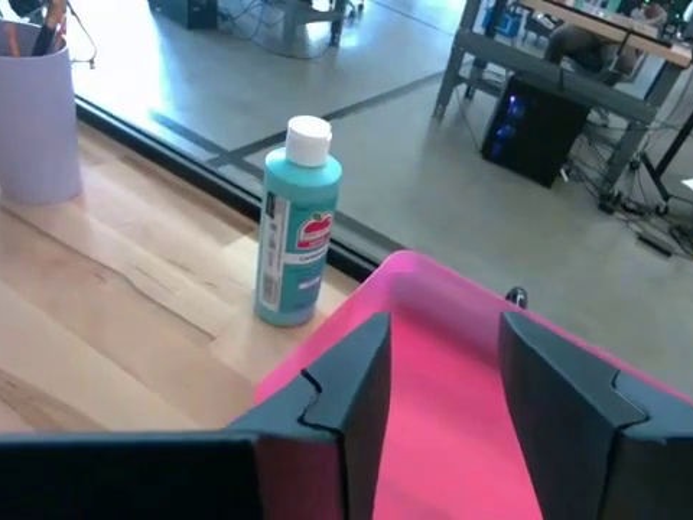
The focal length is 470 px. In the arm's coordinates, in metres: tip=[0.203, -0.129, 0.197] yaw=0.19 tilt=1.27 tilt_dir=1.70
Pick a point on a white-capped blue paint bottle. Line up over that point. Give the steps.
White-capped blue paint bottle: pixel (302, 168)
Going straight down, the gripper lands: below the picture
Gap right in the picture: about -0.066 m
Gap up in the picture: about 0.191 m
Picture right, in the arm's axes = (cos(yaw), sin(yaw)) = (cos(0.19), sin(0.19)) = (0.982, 0.189)
Picture up, in the arm's axes = (-sin(yaw), cos(yaw)) = (-0.189, 0.982)
Move = gap right * picture right + gap up * picture up = -0.066 * (0.982, 0.189) + 0.191 * (-0.189, 0.982) = (-0.101, 0.175) m
New position = tip + move = (0.203, -0.129) + (-0.101, 0.175) = (0.102, 0.046) m
Length of the move = sqrt((-0.101)^2 + 0.175^2) = 0.202 m
Lined up before the move (within 0.02 m)? 0.202 >= 0.02, so no
